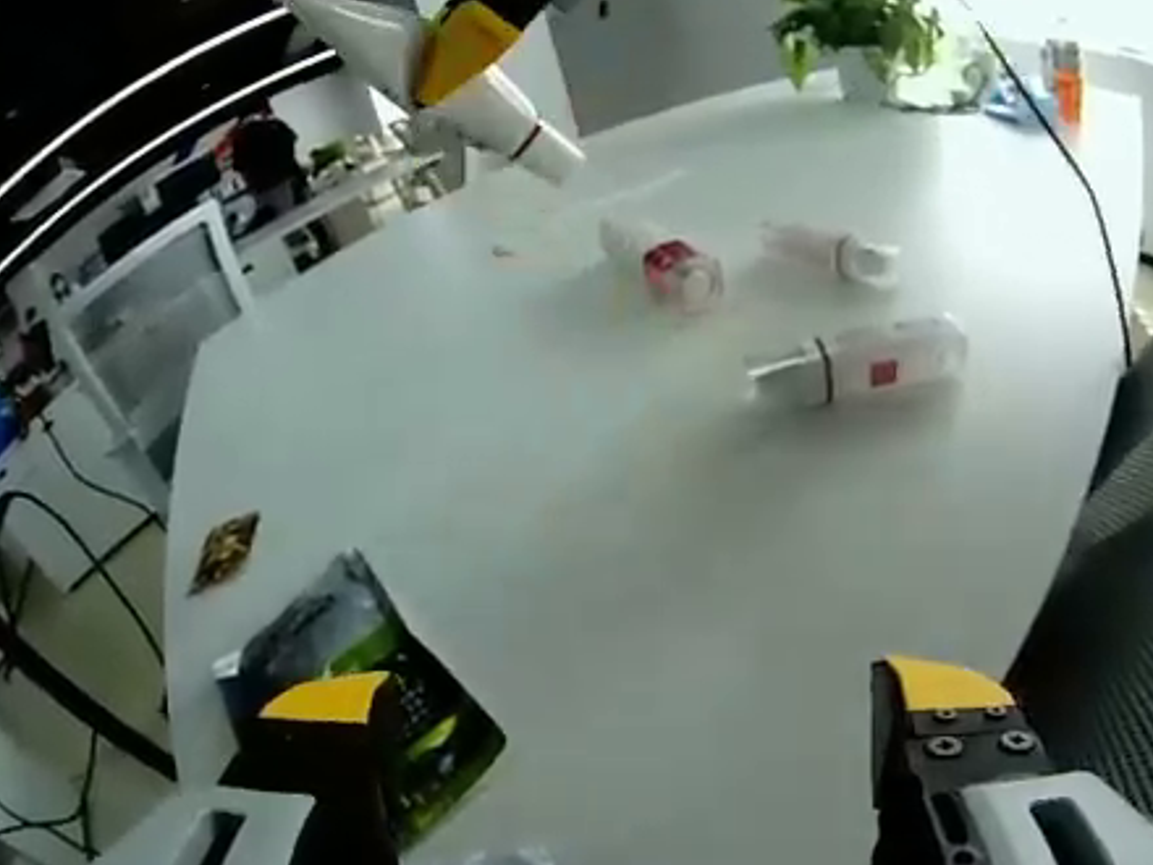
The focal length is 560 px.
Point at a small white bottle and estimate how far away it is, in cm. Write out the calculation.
Position in the image: (910, 355)
Edges: (852, 332), (864, 397)
Size in the image = sqrt((864 - 852)**2 + (397 - 332)**2) = 66 px
Actual size ~ 3.3 cm
Distance = focal length * actual size / size in the image = 560 * 3.3 / 66 = 28.0 cm
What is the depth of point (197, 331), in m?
0.875
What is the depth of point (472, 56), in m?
0.174
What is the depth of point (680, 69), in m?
2.687
